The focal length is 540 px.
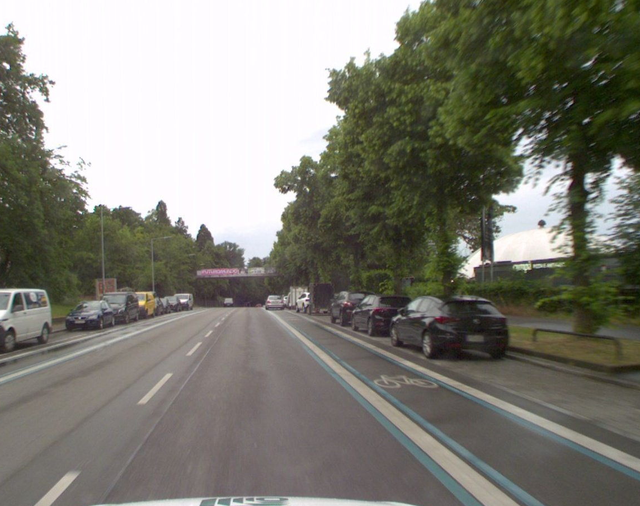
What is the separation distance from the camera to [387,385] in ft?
28.9

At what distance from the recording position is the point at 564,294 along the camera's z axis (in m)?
13.0

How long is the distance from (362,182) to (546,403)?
2107 centimetres

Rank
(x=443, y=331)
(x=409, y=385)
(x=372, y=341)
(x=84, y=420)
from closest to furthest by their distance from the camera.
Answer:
(x=84, y=420), (x=409, y=385), (x=443, y=331), (x=372, y=341)

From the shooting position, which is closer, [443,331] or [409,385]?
[409,385]

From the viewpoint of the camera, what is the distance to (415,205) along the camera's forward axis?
68.2 feet

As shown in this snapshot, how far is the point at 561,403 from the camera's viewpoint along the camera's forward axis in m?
7.63

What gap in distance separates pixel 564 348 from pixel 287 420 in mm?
7821

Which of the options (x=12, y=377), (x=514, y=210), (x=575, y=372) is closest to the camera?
(x=12, y=377)

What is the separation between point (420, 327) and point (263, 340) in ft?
18.3

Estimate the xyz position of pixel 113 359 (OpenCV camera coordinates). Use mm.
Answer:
(-5072, 2546, 12468)

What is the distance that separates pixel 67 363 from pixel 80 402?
5.21 meters

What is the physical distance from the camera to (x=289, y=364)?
11.3 meters

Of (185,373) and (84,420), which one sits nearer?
(84,420)

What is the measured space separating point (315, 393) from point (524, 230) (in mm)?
34422

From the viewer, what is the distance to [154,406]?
6.98m

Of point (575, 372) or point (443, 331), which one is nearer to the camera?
point (575, 372)

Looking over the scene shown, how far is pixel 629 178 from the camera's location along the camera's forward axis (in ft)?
66.7

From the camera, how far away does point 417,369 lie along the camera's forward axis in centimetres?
1067

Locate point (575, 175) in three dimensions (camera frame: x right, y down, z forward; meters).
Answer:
(5.47, -1.64, 13.13)

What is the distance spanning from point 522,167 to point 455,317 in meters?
8.81

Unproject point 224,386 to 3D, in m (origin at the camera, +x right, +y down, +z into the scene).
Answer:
(-1.57, 2.12, 8.49)

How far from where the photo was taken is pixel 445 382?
9.21 m
